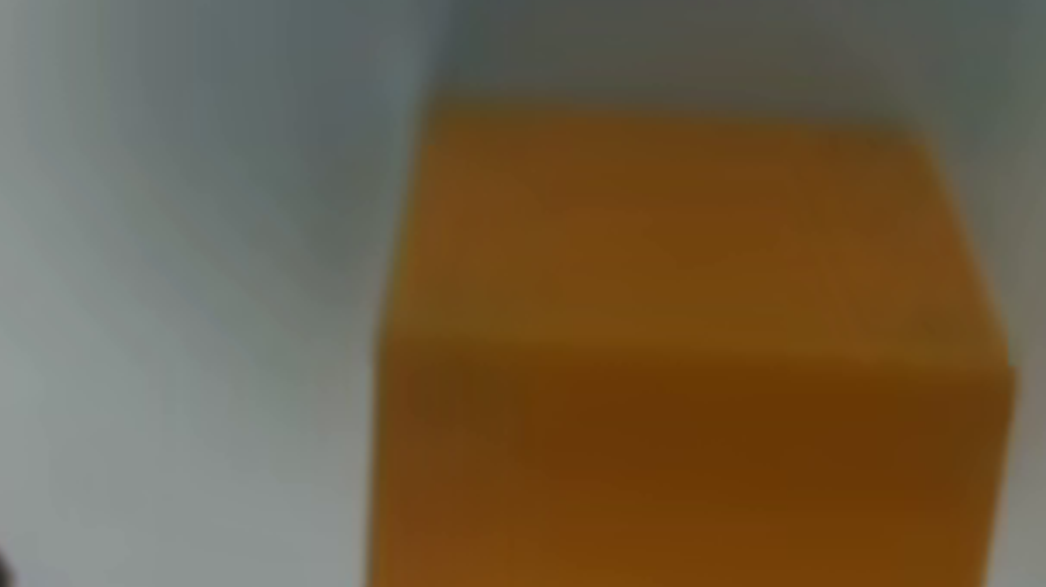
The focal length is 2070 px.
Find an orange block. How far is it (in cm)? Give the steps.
Position in the image: (692, 416)
Edge pixels: (379, 468), (992, 510)
Size in pixels = sqrt((992 - 379)^2 + (510 - 468)^2) = 614 px
True size: about 3.9 cm
Depth = focal length * true size / size in pixels = 2070 * 3.9 / 614 = 13.1 cm
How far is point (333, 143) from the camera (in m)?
0.164
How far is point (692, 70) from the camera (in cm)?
16.2
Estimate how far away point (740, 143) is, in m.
0.161
